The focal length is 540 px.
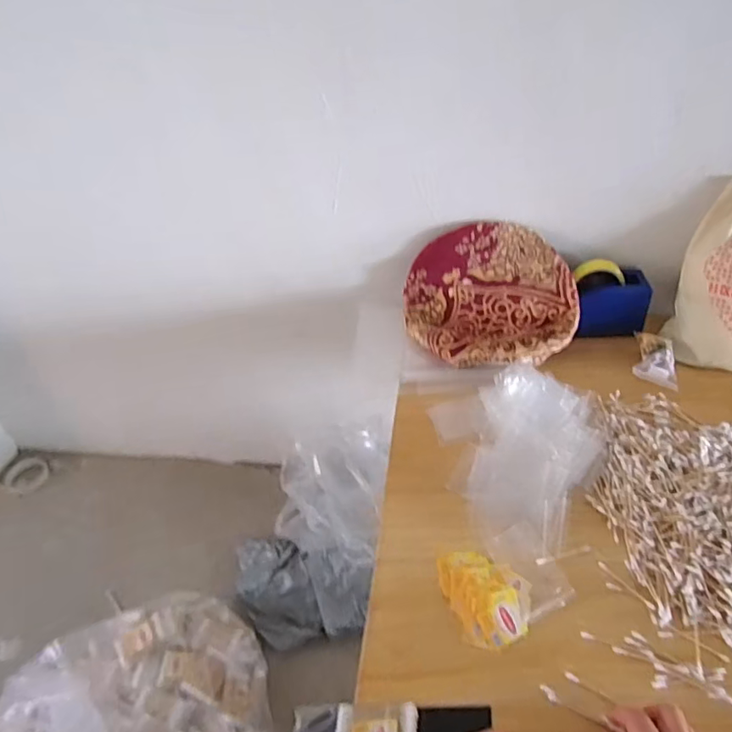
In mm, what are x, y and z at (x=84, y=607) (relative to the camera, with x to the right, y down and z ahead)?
(-537, 471, 1205)

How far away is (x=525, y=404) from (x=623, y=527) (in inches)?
7.90

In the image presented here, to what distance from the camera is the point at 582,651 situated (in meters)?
0.56

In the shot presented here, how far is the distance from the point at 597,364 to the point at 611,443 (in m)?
0.15

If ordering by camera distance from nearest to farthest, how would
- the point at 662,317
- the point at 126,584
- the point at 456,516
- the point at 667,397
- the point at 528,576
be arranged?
the point at 528,576
the point at 456,516
the point at 667,397
the point at 662,317
the point at 126,584

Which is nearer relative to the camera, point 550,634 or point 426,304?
point 550,634

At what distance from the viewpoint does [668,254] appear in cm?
81.5

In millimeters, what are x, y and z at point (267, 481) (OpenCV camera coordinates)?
(-215, 265, 1345)

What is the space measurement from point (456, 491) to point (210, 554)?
74.7 centimetres

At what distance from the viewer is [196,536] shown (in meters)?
1.29

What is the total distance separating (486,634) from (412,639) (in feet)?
0.26

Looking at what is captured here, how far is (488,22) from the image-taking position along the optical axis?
71.2cm

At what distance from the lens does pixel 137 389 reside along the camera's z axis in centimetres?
131.0

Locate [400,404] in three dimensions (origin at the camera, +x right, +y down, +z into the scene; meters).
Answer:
(0.060, 0.056, 0.828)

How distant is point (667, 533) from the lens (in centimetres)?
61.1

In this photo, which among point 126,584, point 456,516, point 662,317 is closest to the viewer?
point 456,516

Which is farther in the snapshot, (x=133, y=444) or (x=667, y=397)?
(x=133, y=444)

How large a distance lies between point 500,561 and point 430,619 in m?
0.10

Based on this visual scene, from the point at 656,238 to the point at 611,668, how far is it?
619 millimetres

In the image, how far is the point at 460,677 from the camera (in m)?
0.56

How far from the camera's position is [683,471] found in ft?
2.12

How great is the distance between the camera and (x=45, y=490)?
54.93 inches
